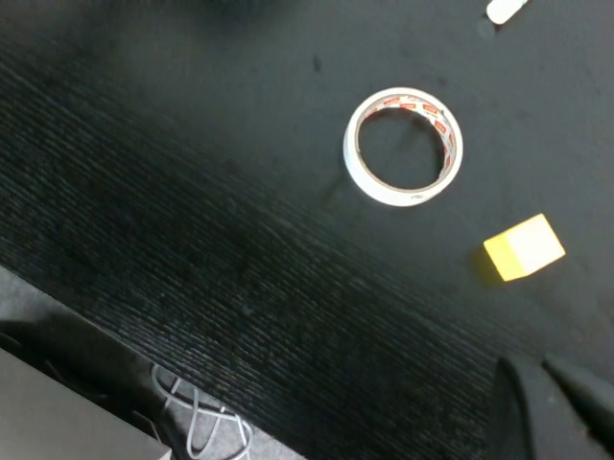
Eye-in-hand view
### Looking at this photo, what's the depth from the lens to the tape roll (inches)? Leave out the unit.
17.6

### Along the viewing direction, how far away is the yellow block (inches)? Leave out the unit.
17.3

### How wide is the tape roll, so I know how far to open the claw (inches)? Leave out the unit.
3.8

